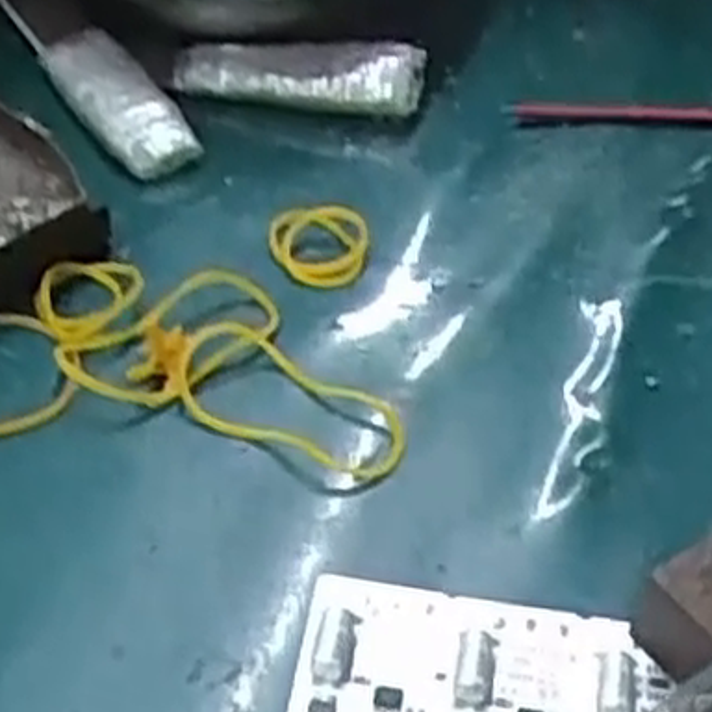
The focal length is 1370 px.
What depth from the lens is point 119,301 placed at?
1.030ft

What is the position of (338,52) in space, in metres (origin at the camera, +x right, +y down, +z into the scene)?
(-0.005, -0.082, 0.374)

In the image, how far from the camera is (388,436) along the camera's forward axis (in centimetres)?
28.9

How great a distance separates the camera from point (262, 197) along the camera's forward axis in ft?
1.148

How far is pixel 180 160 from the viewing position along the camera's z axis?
1.158 feet

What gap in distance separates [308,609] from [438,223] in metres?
0.118

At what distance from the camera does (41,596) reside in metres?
0.258

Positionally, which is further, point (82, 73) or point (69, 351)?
point (82, 73)

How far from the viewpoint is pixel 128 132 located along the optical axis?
35.5cm

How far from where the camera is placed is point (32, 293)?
31.6 centimetres

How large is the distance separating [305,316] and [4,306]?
0.217 ft

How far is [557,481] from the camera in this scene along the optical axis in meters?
0.281

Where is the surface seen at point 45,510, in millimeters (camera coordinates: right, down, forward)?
(-61, 30, 273)

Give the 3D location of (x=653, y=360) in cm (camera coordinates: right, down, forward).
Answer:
(6.7, 0.1, 30.7)

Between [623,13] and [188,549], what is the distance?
243 millimetres

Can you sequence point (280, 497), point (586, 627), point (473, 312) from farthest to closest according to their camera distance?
point (473, 312) → point (280, 497) → point (586, 627)

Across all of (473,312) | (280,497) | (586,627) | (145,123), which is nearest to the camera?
(586,627)

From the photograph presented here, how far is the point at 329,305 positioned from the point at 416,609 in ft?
0.292

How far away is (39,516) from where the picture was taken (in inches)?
10.71

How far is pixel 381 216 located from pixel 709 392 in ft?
0.303

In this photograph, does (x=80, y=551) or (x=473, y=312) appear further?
(x=473, y=312)

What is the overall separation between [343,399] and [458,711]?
7.9cm

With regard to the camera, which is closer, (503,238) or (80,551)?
(80,551)
